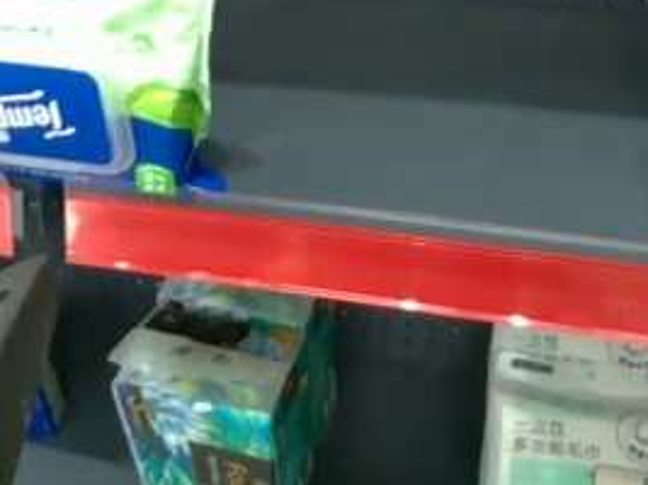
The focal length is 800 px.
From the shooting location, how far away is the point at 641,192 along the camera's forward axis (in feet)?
1.387

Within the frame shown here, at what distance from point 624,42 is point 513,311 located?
263 mm

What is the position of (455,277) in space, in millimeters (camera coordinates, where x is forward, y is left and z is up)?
(392, -63, -18)

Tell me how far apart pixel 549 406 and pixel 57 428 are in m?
0.442

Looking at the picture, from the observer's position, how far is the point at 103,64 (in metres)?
0.364

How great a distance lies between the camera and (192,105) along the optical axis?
0.386 meters

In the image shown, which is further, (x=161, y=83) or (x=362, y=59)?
(x=362, y=59)

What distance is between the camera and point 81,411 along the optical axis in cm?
74.1

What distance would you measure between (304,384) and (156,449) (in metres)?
0.125

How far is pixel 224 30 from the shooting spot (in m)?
0.573

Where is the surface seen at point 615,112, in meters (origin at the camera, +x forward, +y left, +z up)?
(0.492, -0.173, 0.076)

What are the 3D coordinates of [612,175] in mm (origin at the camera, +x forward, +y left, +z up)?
(435, -153, 34)

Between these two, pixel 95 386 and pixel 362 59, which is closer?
pixel 362 59

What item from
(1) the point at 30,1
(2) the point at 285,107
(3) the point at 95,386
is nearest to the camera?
(1) the point at 30,1

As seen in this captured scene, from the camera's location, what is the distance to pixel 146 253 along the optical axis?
0.413 m

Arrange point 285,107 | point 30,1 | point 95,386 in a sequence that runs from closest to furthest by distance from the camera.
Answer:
point 30,1 → point 285,107 → point 95,386

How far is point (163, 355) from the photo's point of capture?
0.571m

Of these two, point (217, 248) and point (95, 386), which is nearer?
point (217, 248)

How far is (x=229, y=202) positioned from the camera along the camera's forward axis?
1.328 ft

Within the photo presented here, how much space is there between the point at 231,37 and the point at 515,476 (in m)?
0.395

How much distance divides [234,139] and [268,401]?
0.192 m

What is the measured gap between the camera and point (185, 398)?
0.551 meters

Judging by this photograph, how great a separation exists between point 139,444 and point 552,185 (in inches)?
14.31
